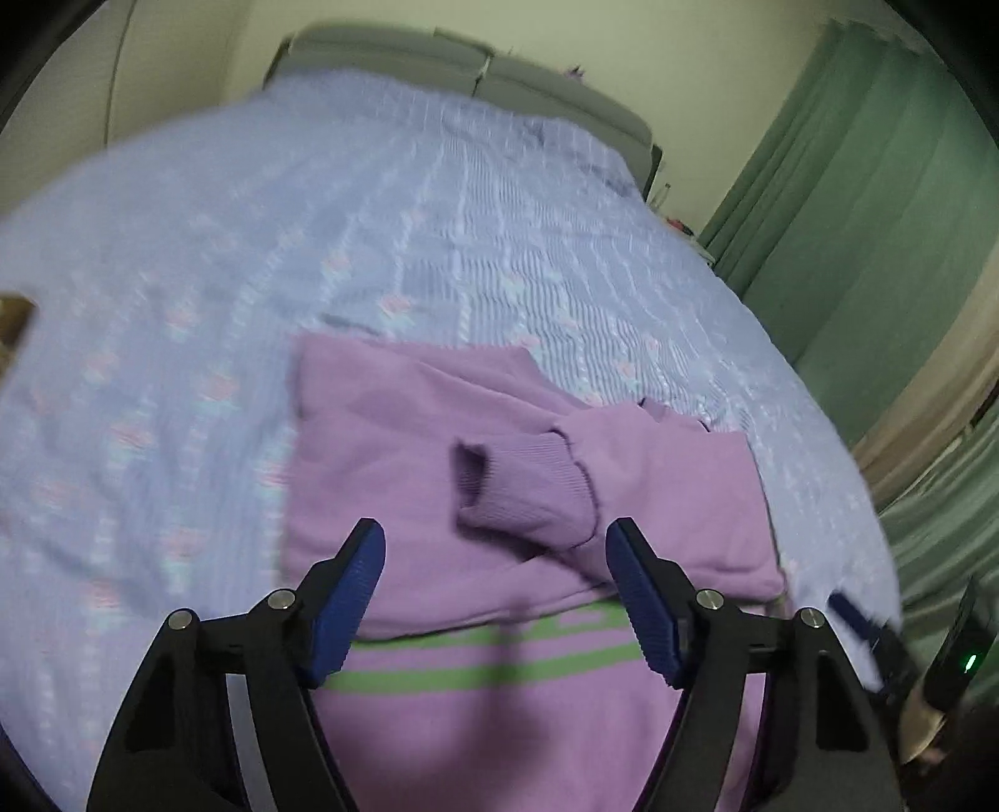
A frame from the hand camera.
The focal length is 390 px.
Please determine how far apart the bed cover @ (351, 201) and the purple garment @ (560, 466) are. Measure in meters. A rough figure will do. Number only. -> 0.35
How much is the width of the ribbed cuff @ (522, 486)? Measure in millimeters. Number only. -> 69
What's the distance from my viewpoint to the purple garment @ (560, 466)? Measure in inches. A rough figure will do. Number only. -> 8
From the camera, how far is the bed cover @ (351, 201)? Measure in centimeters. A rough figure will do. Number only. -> 34
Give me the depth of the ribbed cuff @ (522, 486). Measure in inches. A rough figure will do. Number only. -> 7
